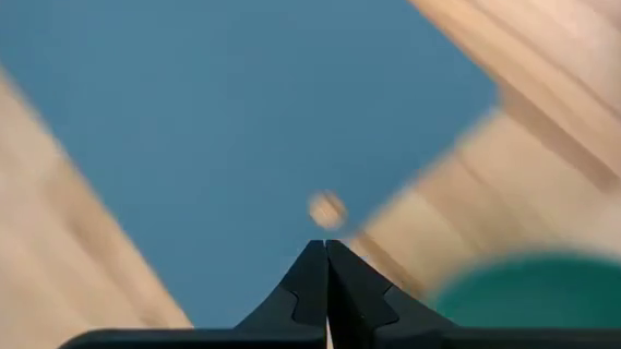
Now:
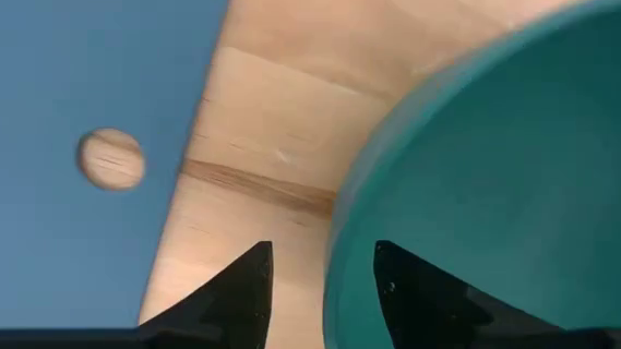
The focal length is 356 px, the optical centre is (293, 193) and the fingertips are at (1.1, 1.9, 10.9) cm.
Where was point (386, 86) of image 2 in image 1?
[482, 244]
